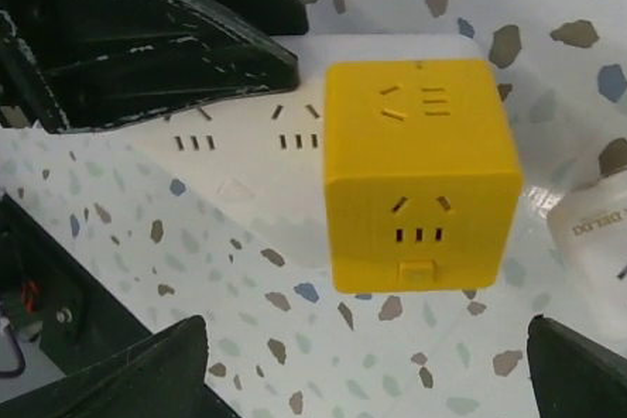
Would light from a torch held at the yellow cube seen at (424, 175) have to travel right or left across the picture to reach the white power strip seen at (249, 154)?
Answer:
left
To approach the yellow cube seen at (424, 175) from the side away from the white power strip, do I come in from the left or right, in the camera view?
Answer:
right
